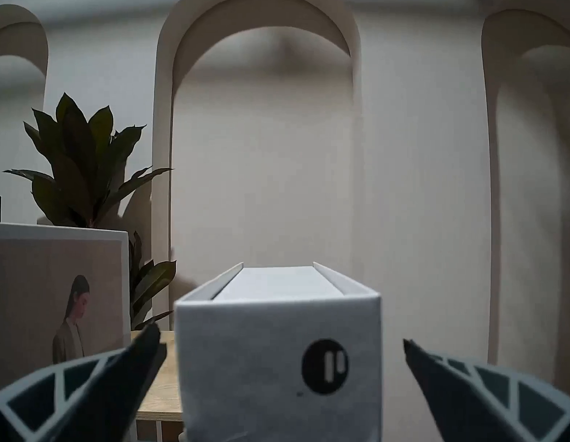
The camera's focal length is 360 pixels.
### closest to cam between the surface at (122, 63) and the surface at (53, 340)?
surface at (53, 340)

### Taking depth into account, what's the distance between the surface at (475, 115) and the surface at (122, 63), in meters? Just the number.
1.43

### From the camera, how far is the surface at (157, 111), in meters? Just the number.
1.42

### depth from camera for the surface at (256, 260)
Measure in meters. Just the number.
1.53

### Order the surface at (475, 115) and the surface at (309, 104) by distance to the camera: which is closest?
surface at (475, 115)

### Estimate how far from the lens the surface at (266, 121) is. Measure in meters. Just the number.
1.57

